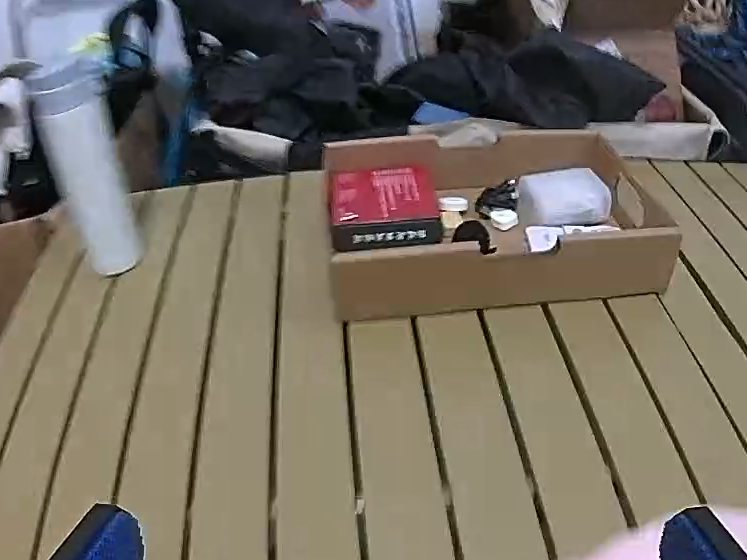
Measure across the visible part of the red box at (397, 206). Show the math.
Physical span ~ 10.4 cm
Edge pixels: (330, 213), (437, 202)
Apparent span = sqrt((437 - 330)**2 + (213 - 202)**2) = 108 px
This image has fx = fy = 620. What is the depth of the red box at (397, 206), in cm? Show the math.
Depth = focal length * physical span / apparent span = 620 * 10.4 / 108 = 59.7 cm
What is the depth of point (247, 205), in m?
0.681
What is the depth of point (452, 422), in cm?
44.8
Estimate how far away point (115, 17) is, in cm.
84.3
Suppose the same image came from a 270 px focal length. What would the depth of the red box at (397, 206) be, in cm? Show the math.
Depth = focal length * physical span / apparent span = 270 * 10.4 / 108 = 26.0 cm
